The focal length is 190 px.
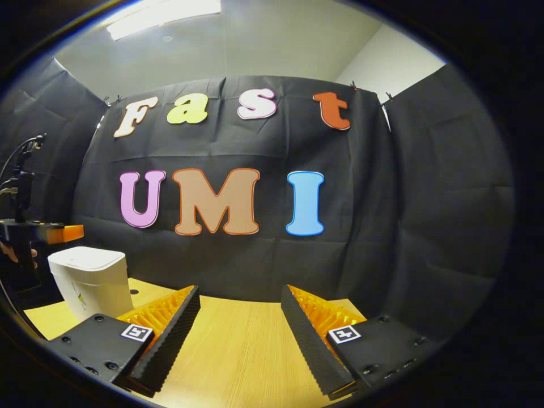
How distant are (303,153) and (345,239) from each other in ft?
1.494

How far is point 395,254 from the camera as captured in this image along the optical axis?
749 millimetres

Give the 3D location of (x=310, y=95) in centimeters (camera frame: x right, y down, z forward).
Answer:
(24.1, -68.0, 86.5)

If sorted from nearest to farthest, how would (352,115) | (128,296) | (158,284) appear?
(128,296) → (158,284) → (352,115)

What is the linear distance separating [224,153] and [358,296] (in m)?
0.965

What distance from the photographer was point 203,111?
0.819m

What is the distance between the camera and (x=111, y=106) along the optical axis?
2.601ft

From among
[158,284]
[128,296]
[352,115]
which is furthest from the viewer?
[352,115]

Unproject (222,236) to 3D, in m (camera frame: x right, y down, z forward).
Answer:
(-0.198, 0.147, 0.726)

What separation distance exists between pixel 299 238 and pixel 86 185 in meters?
1.223

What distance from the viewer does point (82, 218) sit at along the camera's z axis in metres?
0.649

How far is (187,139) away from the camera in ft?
2.585

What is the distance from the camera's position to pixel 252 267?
0.721m

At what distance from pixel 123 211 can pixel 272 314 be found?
2.839 ft

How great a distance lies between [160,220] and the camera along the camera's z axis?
71.9 centimetres

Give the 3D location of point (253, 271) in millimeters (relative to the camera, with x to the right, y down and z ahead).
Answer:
(-71, 313, 720)

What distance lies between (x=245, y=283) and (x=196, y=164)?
619 millimetres

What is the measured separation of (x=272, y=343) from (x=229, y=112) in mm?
1109

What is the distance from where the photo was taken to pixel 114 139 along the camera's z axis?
2.441 feet

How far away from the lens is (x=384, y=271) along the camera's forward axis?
0.746m

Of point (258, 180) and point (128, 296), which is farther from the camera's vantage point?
point (258, 180)

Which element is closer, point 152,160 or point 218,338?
point 218,338
